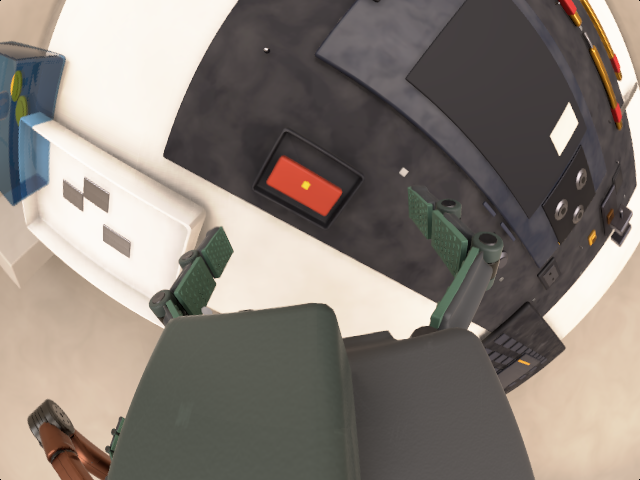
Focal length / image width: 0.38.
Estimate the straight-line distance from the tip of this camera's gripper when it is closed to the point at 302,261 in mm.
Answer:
142

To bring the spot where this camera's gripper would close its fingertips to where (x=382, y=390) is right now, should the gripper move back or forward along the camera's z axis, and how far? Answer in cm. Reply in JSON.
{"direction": "back", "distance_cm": 13.4}

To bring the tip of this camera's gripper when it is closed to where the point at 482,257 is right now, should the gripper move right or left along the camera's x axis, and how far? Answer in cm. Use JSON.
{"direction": "right", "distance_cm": 7.4}

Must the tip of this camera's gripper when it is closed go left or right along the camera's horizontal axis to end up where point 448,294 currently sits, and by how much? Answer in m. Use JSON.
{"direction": "right", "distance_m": 0.049}

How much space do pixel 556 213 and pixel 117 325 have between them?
225.2 cm

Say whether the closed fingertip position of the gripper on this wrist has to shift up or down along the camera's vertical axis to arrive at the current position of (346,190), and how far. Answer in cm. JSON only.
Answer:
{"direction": "up", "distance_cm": 3.6}

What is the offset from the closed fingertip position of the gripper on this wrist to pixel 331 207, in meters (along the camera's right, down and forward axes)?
(0.015, -0.018, 0.062)

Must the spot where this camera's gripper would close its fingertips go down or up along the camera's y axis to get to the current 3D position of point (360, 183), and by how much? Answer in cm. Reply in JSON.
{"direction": "up", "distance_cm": 3.9}

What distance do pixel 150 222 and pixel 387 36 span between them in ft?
1.11

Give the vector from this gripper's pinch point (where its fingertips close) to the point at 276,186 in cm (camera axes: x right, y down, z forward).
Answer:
(-3.7, -3.6, 4.9)

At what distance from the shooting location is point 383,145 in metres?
0.22

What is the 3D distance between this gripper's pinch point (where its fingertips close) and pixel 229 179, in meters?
0.12

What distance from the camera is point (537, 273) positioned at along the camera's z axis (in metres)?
0.32

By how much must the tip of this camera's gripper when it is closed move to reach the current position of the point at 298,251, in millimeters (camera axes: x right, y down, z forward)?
(-23, 28, 127)

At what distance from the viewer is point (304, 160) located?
22.1 centimetres

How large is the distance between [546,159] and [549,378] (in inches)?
97.09

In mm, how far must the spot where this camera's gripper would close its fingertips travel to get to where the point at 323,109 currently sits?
113

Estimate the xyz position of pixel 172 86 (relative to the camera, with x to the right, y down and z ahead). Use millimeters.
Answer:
(-158, -165, 187)

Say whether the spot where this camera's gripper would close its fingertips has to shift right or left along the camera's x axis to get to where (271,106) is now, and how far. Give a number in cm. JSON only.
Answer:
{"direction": "left", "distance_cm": 4.2}

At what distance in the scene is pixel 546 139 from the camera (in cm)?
18.8
